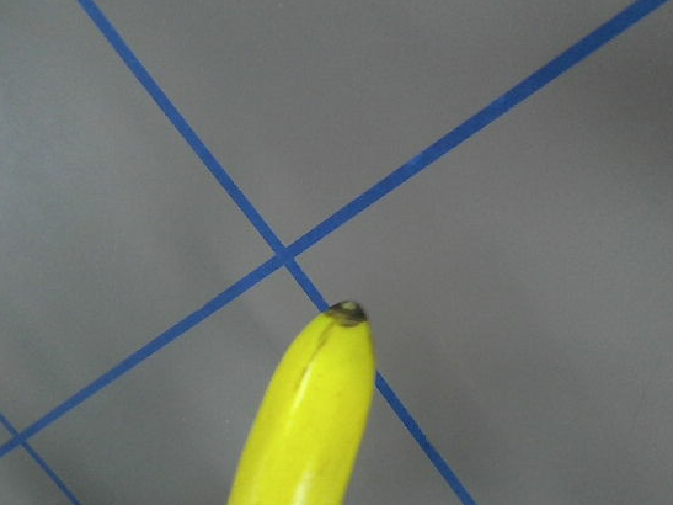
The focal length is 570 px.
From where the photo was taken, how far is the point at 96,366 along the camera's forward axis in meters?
0.537

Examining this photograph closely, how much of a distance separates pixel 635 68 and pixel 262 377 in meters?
0.356

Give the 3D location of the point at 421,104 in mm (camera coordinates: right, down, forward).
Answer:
(55, -96, 369)

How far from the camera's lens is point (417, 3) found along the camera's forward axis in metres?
0.349

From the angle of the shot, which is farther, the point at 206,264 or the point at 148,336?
the point at 148,336

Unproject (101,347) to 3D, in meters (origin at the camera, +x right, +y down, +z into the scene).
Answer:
(-0.217, 0.088, 0.526)

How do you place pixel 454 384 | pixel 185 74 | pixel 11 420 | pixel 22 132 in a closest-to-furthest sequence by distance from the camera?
pixel 185 74 → pixel 454 384 → pixel 22 132 → pixel 11 420

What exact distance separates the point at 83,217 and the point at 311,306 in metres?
0.208

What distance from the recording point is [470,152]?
1.220 ft

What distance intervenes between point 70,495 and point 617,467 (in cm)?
54.8

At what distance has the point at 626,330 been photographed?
1.258 feet

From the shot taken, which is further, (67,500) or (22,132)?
(67,500)

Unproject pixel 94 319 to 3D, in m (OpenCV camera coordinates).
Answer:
(-0.220, 0.061, 0.516)

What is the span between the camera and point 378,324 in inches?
17.15

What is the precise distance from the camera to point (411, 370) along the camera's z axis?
1.449 feet

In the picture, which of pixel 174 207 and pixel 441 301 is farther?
pixel 174 207

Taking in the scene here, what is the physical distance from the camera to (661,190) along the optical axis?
348 mm

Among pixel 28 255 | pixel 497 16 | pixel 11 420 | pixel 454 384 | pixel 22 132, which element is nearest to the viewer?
pixel 497 16

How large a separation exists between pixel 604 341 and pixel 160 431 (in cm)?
40.1

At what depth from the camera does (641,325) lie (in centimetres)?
38.0

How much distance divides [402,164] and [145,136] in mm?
198

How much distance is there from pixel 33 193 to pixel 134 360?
0.553ft

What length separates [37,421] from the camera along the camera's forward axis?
589 millimetres
